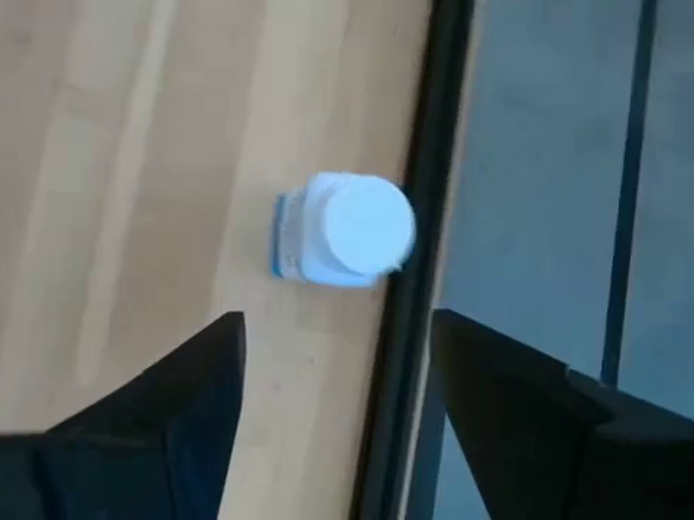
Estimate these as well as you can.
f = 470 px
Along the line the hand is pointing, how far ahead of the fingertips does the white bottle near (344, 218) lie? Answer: 3.2 inches
